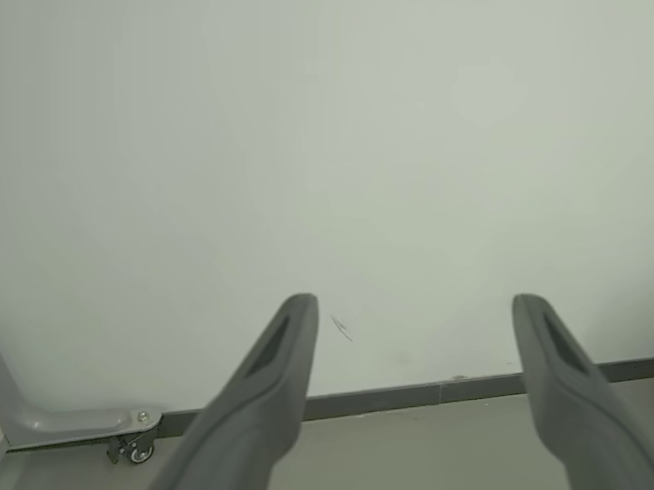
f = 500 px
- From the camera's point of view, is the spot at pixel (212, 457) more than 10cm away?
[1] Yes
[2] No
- 2
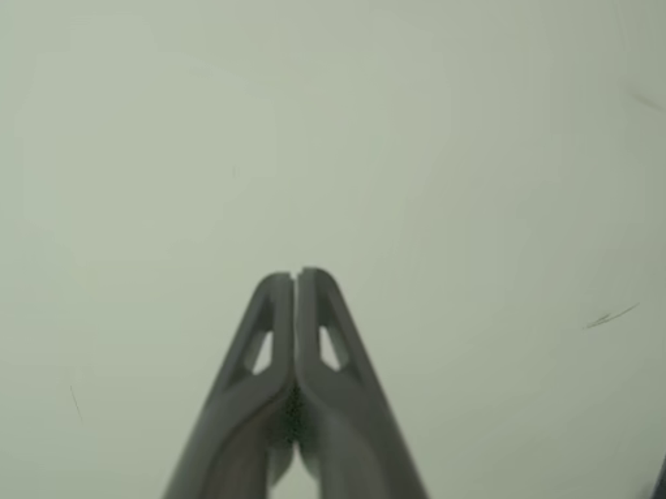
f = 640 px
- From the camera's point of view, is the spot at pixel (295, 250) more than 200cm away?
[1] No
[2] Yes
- 1
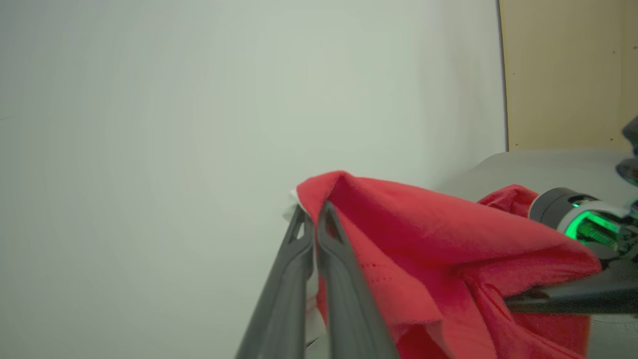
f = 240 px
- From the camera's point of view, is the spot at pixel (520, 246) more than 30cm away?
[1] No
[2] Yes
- 1
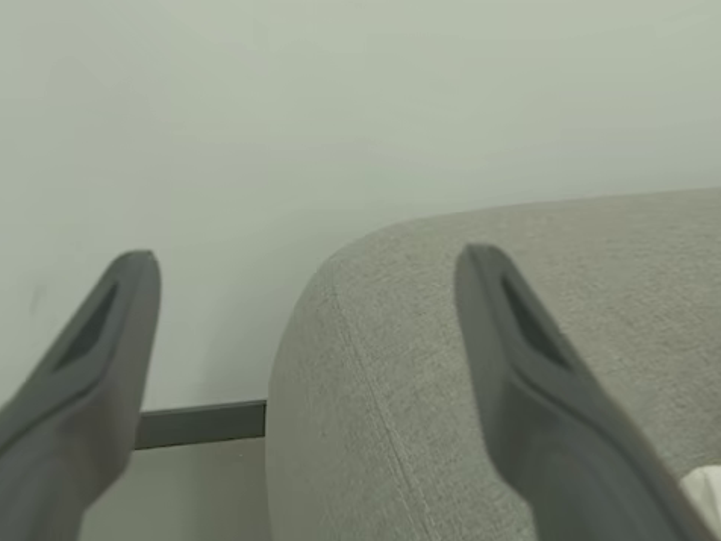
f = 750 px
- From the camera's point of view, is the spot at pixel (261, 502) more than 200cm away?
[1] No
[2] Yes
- 1
